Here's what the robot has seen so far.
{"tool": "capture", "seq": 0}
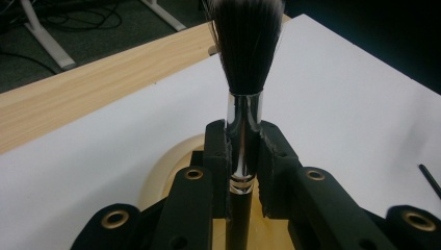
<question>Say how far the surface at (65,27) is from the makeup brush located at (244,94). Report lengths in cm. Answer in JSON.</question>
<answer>{"result_cm": 165.1}</answer>
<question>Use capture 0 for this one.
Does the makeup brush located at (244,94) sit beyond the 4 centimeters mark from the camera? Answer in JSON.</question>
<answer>{"result": true}</answer>
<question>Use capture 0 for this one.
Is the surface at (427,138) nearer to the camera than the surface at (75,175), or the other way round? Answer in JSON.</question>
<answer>{"result": "surface at (75,175)"}</answer>
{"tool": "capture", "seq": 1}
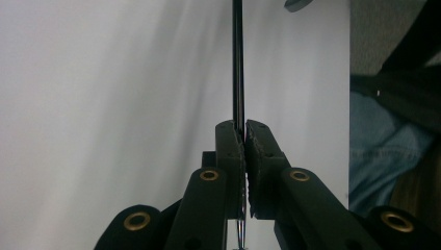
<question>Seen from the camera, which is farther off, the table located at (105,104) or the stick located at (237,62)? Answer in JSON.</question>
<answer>{"result": "table"}</answer>
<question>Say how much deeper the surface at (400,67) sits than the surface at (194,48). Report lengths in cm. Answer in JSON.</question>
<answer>{"result_cm": 15.7}</answer>
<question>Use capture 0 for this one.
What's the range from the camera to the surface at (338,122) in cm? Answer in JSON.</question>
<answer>{"result_cm": 31.2}</answer>
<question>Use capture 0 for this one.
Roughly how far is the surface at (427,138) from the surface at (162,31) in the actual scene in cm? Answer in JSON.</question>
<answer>{"result_cm": 149.7}</answer>
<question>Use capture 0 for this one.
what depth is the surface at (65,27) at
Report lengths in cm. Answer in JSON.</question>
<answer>{"result_cm": 132.7}</answer>
